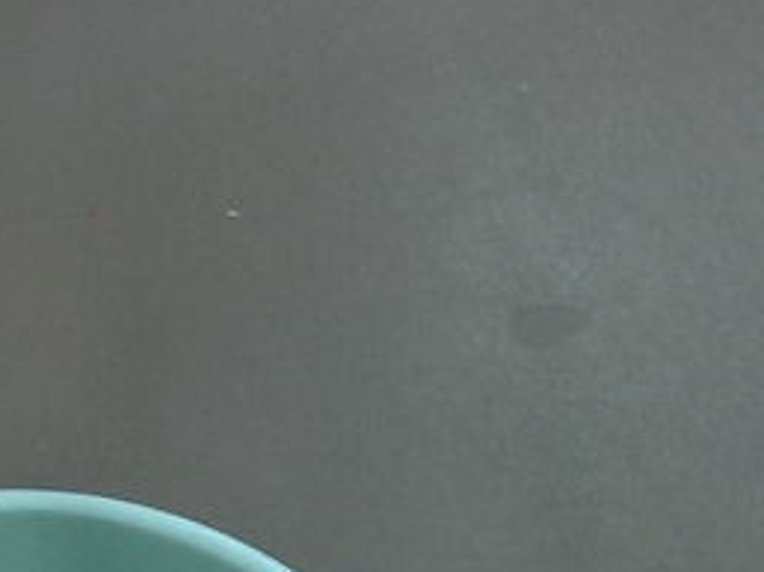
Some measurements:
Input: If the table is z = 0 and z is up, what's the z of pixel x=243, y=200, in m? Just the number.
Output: 0.000
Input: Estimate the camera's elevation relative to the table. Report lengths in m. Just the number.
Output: 0.206
